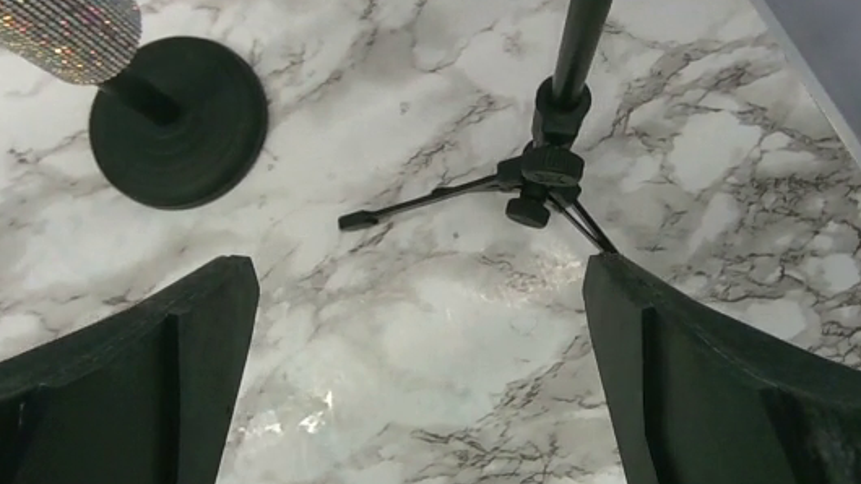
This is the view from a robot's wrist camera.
- Which way should the camera turn, left or right, for the glitter microphone at <179, 109> to leave the frame before whatever is at the centre of the current view does?
- right
- Tapping the glitter microphone at <179, 109> on its right edge sends it which way, toward the centre or away from the centre of the image?
- away from the centre
